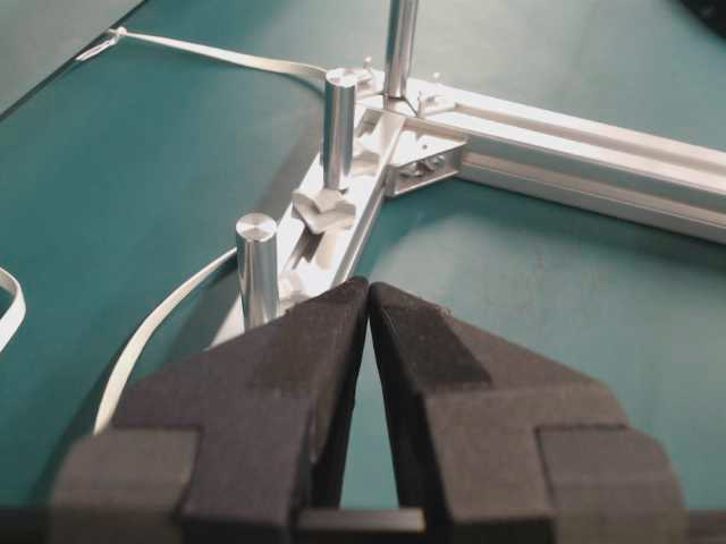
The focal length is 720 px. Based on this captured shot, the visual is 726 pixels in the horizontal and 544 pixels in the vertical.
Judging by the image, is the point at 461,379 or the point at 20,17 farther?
the point at 20,17

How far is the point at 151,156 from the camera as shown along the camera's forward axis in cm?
34.8

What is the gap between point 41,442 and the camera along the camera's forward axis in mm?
244

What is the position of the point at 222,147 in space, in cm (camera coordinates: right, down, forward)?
(-6.3, -5.9, 35.6)

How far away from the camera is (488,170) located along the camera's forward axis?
0.34 meters

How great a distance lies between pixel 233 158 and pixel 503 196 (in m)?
0.13

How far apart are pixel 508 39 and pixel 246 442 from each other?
0.42 meters

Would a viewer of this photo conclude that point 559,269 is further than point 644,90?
No

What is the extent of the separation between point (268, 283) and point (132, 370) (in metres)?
0.08

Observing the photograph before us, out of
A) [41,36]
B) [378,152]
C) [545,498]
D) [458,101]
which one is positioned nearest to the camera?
[545,498]

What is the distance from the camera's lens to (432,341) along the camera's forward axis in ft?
0.33

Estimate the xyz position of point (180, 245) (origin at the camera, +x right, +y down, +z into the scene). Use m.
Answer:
(-0.073, -0.009, 0.310)

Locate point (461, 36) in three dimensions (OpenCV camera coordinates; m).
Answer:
(0.068, -0.142, 0.445)

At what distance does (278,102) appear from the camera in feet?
1.26

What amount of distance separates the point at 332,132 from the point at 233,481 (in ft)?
0.71

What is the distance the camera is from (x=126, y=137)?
1.168 ft

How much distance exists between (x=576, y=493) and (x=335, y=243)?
0.21 m

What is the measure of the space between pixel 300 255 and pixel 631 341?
139 mm

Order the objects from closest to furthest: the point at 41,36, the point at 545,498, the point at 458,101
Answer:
the point at 545,498, the point at 458,101, the point at 41,36

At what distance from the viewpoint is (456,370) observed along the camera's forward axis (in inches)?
3.46

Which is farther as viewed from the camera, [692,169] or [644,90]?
[644,90]

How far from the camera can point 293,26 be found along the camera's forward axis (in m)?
0.44

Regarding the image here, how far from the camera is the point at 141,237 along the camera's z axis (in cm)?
31.1
